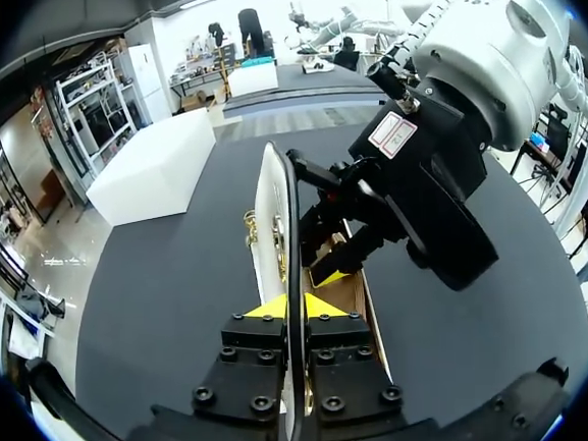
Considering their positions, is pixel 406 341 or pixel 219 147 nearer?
pixel 406 341

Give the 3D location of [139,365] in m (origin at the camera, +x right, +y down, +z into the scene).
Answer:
(-0.271, 0.254, 0.238)

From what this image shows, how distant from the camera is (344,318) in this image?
8.6cm

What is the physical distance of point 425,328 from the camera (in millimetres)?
250

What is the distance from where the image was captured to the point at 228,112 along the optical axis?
1058 mm

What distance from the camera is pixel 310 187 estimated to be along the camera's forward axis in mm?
491

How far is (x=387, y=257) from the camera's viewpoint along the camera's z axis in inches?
13.61

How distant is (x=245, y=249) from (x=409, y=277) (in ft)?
0.97

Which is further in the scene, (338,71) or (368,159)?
(338,71)

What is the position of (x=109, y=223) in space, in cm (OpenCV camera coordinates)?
(-56.5, 1.1, 48.1)

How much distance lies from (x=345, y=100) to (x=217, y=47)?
190.31 inches

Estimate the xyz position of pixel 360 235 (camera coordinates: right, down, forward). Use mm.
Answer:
(53, 12, 167)

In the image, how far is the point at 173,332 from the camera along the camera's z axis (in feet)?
0.94

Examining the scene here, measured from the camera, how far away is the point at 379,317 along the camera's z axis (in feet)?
0.91

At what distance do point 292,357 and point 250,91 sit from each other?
152.6 centimetres

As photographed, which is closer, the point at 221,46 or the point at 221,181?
the point at 221,181

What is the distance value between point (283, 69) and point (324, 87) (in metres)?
1.12

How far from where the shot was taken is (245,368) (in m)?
0.06

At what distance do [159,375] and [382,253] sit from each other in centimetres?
44.0

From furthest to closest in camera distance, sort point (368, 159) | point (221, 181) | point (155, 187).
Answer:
point (221, 181)
point (155, 187)
point (368, 159)

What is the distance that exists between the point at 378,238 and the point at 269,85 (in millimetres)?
1455

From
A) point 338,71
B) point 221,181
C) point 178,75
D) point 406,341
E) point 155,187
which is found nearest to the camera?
point 406,341

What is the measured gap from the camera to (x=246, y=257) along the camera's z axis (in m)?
0.38
